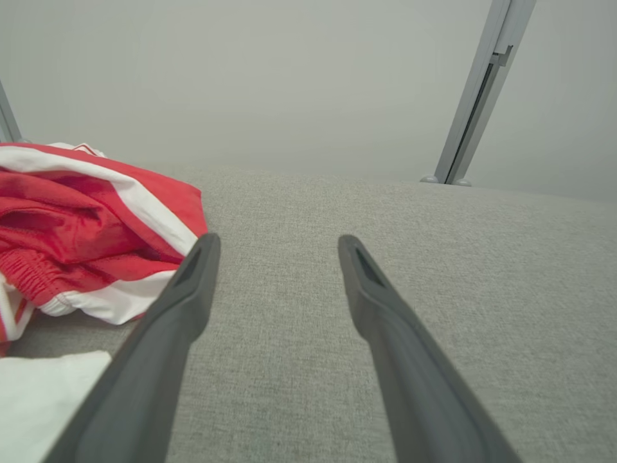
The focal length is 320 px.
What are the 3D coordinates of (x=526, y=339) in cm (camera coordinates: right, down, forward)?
(13.6, 6.8, 20.3)

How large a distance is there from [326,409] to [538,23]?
0.69 m

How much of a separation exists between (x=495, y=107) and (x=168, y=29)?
2.083 feet

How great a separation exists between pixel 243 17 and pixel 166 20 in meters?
0.14

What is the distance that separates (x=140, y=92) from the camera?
616mm

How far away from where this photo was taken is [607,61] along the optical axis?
549 millimetres

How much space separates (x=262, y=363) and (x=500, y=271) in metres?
0.20

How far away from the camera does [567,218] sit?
326 mm

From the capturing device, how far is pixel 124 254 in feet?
0.62

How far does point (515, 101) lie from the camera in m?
0.60

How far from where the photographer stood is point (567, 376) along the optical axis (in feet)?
0.61

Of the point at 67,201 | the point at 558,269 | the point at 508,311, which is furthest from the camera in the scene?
the point at 558,269

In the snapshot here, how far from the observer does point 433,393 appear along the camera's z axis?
0.06 meters

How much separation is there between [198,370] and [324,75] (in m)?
0.56

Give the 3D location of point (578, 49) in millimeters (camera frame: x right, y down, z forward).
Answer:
(473, -319, 543)

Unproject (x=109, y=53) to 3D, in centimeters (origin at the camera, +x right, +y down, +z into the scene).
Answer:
(-38.8, -34.8, 57.1)

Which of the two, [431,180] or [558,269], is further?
[431,180]

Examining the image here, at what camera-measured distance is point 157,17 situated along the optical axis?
1.751 ft

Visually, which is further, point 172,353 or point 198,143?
point 198,143

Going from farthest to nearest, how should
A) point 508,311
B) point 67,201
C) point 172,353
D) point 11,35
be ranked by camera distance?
point 11,35
point 508,311
point 67,201
point 172,353

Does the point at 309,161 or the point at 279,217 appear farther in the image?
the point at 309,161

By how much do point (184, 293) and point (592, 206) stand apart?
1.450 feet

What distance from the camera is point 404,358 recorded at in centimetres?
6.7
